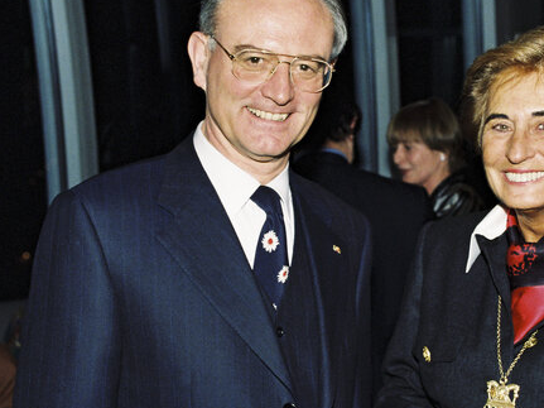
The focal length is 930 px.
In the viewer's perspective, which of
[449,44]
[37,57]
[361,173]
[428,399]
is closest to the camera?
[428,399]

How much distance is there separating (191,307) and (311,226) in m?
0.37

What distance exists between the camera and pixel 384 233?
431 centimetres

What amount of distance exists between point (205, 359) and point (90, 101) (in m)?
4.72

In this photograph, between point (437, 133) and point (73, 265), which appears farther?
point (437, 133)

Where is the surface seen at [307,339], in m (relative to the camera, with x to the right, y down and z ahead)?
(0.07, 0.26, 1.77)

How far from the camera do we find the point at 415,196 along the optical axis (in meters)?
4.40

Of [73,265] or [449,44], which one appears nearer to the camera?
[73,265]

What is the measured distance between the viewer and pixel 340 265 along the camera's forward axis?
1919mm

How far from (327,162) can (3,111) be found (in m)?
2.65

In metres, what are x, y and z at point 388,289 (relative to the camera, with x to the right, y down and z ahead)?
(0.55, 0.41, 4.40)

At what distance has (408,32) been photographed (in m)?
8.38

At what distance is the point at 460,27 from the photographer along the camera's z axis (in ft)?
28.5

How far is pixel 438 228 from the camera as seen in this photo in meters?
2.09

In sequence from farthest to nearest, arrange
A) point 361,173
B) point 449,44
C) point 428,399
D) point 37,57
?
point 449,44 → point 37,57 → point 361,173 → point 428,399

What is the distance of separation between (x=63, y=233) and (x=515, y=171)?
85 centimetres

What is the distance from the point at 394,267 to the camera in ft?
14.3

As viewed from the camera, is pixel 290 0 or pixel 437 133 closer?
pixel 290 0

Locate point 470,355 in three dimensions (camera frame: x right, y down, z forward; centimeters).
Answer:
(39, 30, 183)

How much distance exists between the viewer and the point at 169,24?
662 centimetres

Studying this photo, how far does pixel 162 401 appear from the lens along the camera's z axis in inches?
63.7

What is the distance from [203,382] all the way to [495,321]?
613 millimetres

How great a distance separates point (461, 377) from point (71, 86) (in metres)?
4.63
